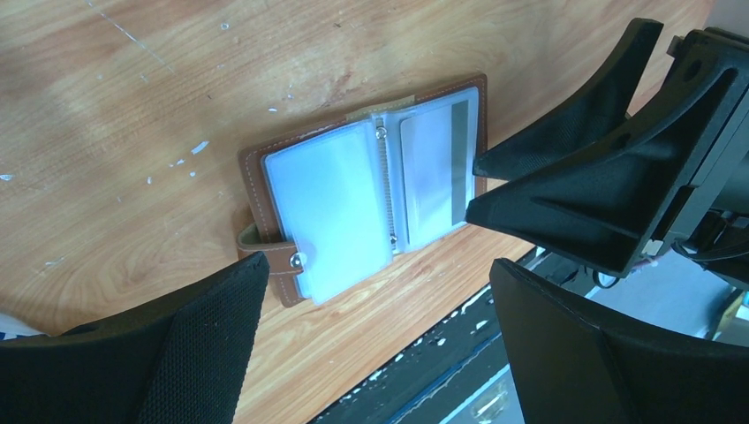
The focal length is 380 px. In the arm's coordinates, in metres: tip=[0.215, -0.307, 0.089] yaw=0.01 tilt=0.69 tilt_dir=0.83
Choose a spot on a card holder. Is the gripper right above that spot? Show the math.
Card holder: at (362, 185)
Going straight down, the gripper lands at: (319, 208)
Gap right in the image ≈ 0.026 m
Gap up in the image ≈ 0.009 m
Image right, in the arm's axes = (cos(yaw), sin(yaw)) = (cos(0.01), sin(0.01)) = (1.000, 0.010)
Image up, in the arm's axes = (-sin(yaw), cos(yaw)) = (-0.010, 1.000)
Move = gap right · image right + gap up · image up = 0.026 · (1.000, 0.010) + 0.009 · (-0.010, 1.000) = (0.026, 0.009) m
Target = tip + move = (0.215, -0.307) + (0.026, 0.009) = (0.241, -0.298) m
Distance to move = √(0.026² + 0.009²) = 0.028 m
Lined up (within 0.02 m)? 0.028 ≥ 0.02, so no
